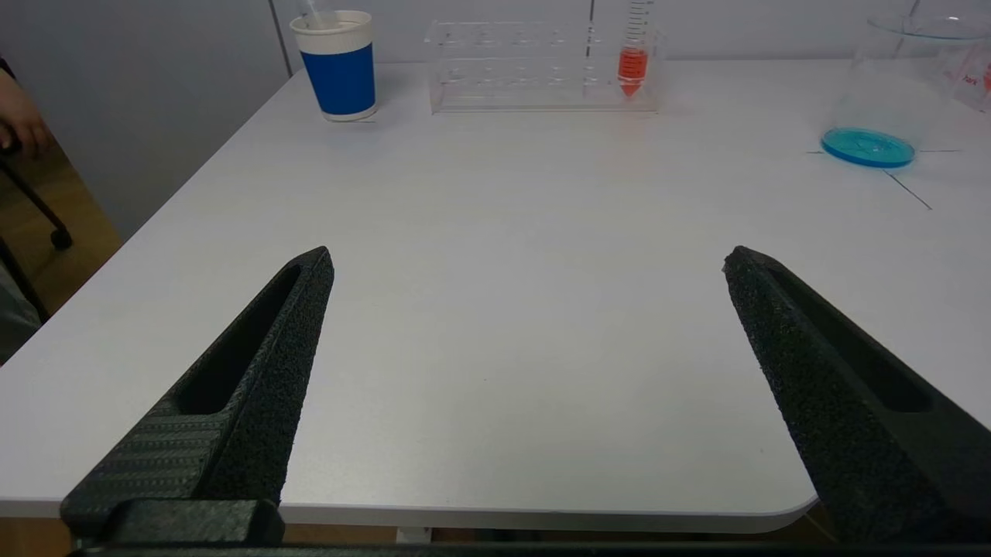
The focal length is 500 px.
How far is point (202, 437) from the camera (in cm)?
7.0
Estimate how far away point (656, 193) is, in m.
0.395
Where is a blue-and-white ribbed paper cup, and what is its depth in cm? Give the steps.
Location: (335, 49)
Endpoints: (307, 72), (372, 60)
Span in the image = sqrt((372 - 307)^2 + (72 - 60)^2) = 66 px
True span: about 6.5 cm
Depth = focal length * true span / span in the image = 500 * 6.5 / 66 = 49.2 cm
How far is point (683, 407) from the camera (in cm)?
24.6
